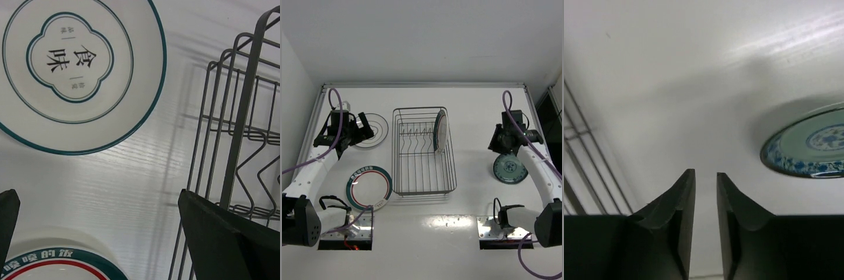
Gripper needs to go left or right to reach the black-ringed plate located at [62, 65]? Answer in a sentence.
Answer:
Relative to the gripper, the black-ringed plate located at [62, 65] is on the left.
Approach-axis distance from fingertips to the black-ringed plate located at [62, 65], please. Answer in a sentence.
Answer:
For the fingertips to be even with the black-ringed plate located at [62, 65], the arm must advance 16.8 centimetres.
